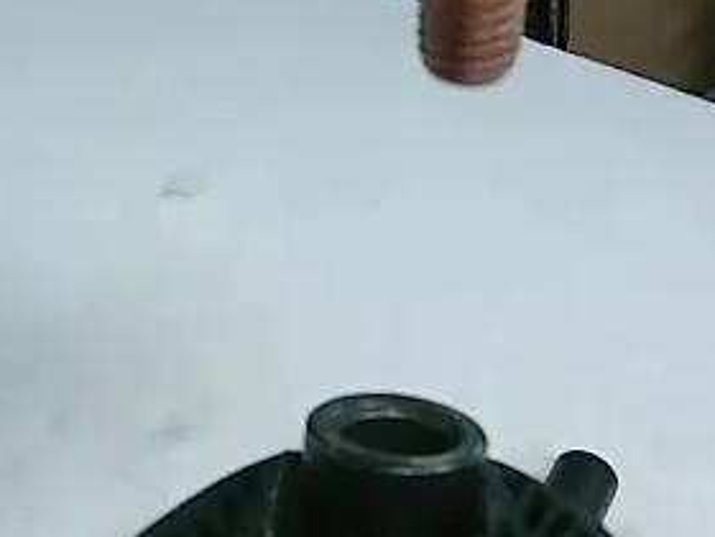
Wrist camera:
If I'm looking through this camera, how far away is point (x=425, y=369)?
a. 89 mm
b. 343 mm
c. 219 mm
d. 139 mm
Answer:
b
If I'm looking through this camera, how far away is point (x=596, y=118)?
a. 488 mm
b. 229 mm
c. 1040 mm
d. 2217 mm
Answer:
a
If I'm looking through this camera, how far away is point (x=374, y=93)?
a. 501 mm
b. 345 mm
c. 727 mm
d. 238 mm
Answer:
a
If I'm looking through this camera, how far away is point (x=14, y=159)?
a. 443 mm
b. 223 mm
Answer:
a
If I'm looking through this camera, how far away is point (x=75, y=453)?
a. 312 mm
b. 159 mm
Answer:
a
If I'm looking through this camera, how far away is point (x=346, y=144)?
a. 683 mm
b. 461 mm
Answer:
b
